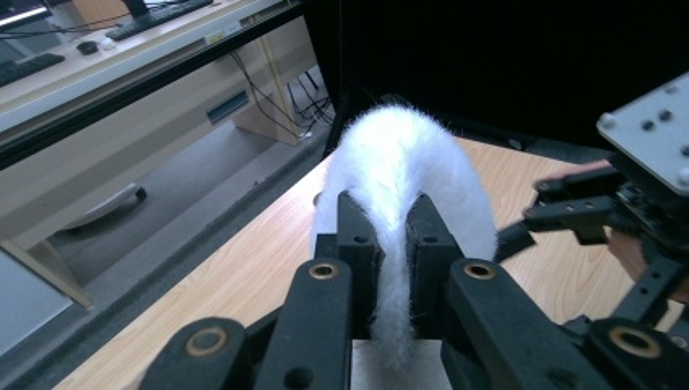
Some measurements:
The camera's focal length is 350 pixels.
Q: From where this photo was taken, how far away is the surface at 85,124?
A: It's about 89.3 cm away.
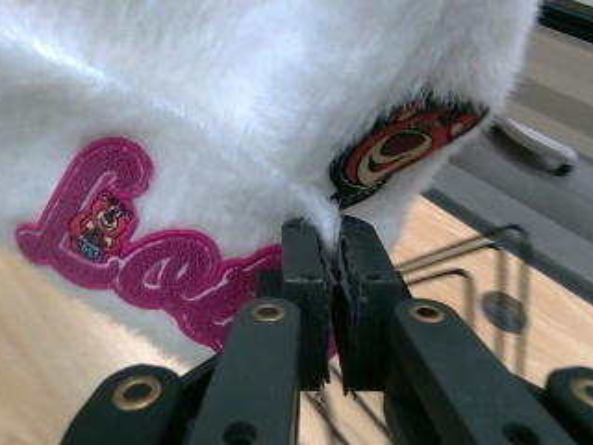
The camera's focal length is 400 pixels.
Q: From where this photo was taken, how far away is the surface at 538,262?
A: It's about 132.0 cm away.
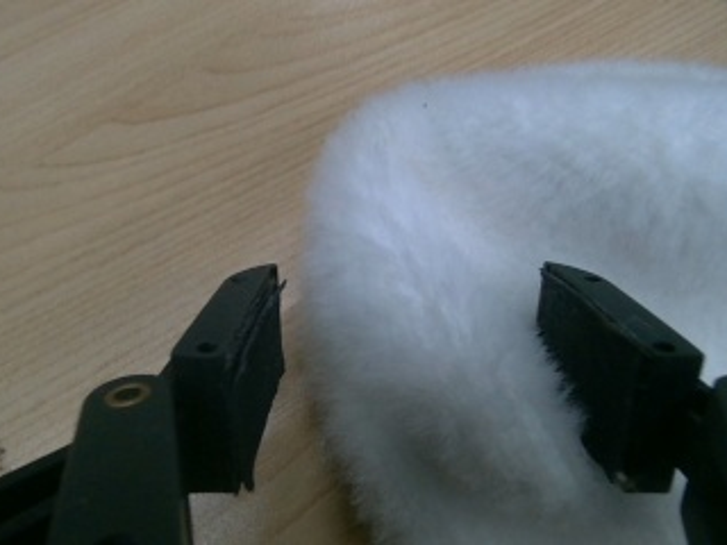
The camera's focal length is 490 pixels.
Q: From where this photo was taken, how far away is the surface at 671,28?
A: It's about 15.3 cm away.
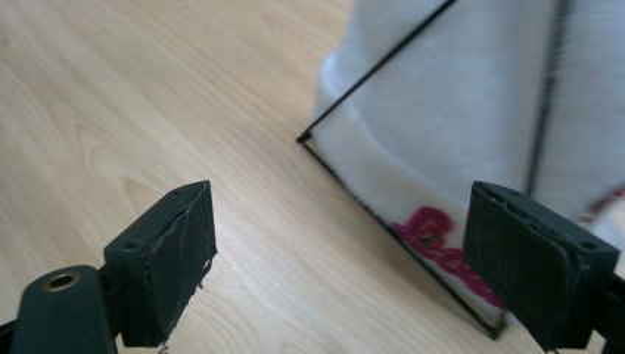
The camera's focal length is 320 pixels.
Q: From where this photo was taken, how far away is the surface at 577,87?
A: It's about 10.9 cm away.
